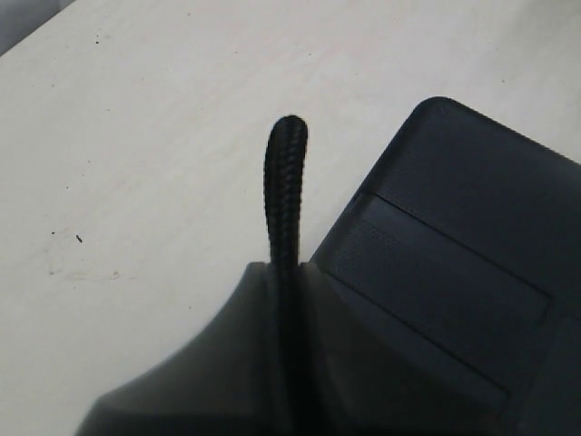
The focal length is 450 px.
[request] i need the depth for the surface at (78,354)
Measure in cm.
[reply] Around 22.3cm
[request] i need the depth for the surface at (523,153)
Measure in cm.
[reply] Around 18.8cm
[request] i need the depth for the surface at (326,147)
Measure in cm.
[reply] Around 26.9cm
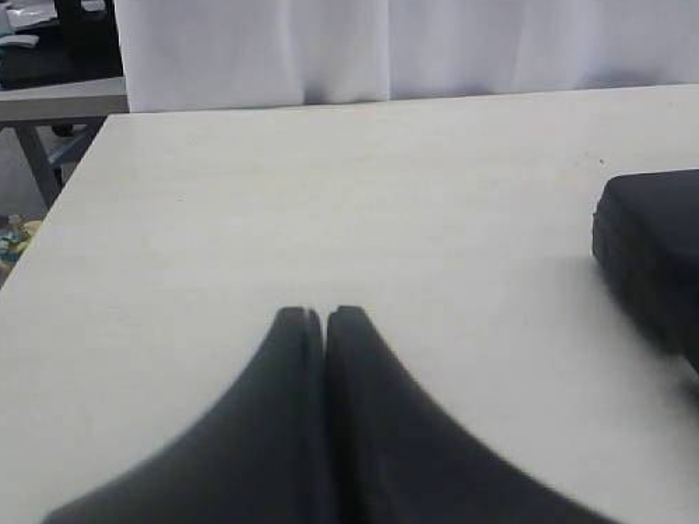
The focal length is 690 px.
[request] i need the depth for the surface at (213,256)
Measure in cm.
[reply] Around 47.0cm
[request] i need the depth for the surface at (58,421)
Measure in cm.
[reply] Around 35.7cm
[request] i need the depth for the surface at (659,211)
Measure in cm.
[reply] Around 39.0cm
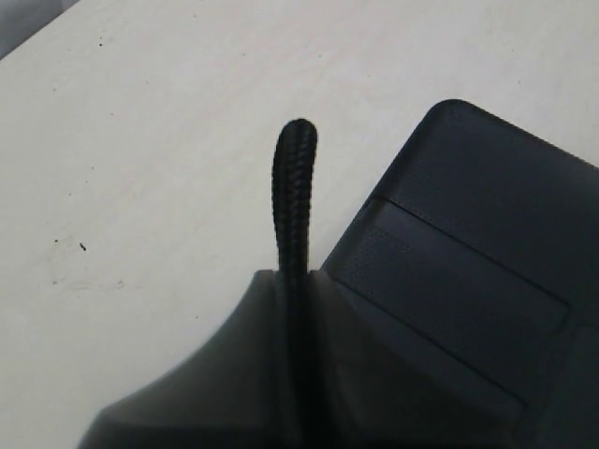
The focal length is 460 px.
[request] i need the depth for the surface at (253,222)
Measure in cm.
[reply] Around 25.2cm
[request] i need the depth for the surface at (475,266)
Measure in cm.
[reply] Around 17.0cm
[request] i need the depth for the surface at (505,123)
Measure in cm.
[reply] Around 19.8cm
